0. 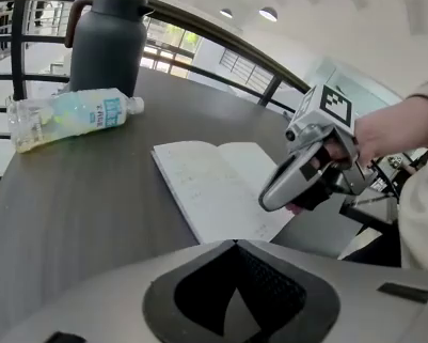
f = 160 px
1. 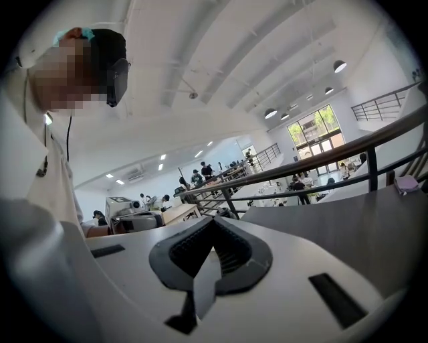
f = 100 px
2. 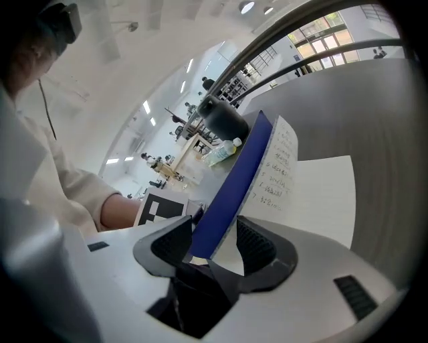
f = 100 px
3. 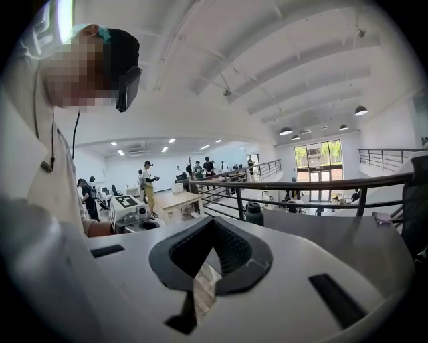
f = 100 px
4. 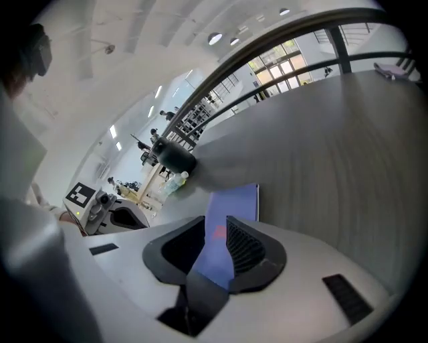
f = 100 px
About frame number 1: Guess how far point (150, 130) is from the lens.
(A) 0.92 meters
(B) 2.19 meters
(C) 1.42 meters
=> B
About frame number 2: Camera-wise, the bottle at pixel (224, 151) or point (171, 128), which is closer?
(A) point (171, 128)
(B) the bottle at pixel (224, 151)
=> B
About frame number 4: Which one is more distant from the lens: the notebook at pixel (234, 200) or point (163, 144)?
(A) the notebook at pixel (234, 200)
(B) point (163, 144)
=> B
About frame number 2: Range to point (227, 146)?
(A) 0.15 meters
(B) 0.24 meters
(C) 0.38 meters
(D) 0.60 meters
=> C
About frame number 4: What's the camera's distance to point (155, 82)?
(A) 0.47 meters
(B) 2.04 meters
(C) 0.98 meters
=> B
